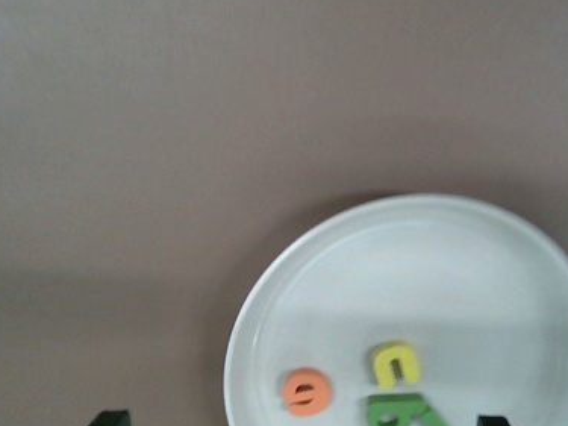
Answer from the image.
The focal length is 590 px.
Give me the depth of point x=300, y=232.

Depth: 310 mm.

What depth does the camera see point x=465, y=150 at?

It's roughly 298 mm from the lens.

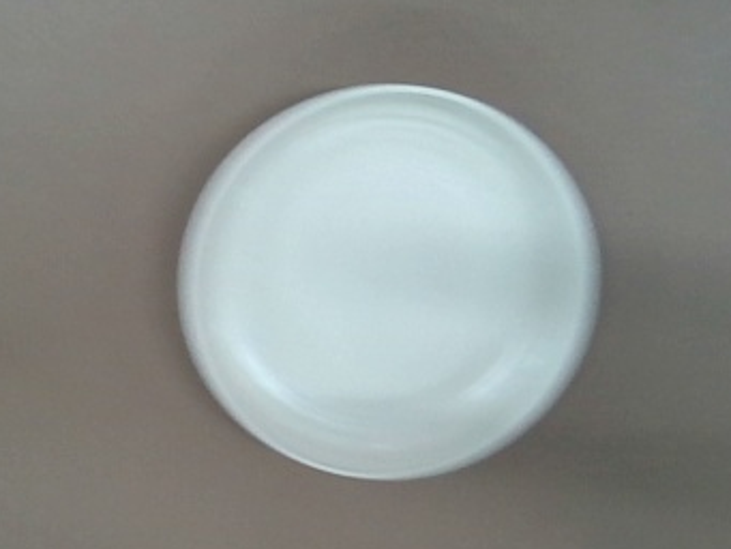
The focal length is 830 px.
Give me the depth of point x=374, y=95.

Depth: 389 mm.

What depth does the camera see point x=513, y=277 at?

It's roughly 429 mm from the lens.

